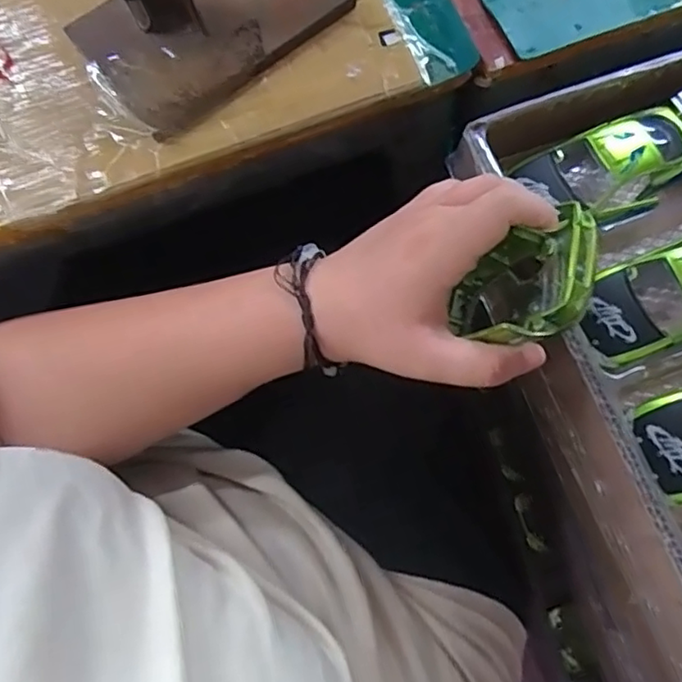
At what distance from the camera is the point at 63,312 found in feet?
1.258

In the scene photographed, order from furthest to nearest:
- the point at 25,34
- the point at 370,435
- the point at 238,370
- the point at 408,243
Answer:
the point at 370,435 → the point at 25,34 → the point at 238,370 → the point at 408,243

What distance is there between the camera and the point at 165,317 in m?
0.359

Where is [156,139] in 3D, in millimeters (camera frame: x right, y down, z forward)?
(-106, -117, 356)

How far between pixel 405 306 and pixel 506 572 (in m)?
0.312

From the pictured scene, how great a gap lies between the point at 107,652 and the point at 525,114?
0.327 m

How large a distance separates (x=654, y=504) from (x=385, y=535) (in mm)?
237

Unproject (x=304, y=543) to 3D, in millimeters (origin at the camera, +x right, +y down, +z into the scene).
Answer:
(-22, 123, 404)

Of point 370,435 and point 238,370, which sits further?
point 370,435

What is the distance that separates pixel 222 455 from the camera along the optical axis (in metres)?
0.446

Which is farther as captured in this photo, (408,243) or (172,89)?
(172,89)

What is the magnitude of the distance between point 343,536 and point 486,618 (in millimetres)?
119

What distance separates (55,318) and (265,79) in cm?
19.0

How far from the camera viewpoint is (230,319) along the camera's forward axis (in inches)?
13.40

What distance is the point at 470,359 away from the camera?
0.960 feet

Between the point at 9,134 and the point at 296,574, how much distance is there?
1.014 ft

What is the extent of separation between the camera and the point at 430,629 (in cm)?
41.9

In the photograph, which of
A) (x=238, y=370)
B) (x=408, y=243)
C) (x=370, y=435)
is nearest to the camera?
(x=408, y=243)

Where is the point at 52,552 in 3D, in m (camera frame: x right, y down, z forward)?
(-0.113, 0.082, 0.266)

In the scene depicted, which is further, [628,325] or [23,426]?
[23,426]

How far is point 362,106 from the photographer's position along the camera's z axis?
0.362m

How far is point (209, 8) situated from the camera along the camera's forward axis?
373 mm

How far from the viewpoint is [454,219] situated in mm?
289
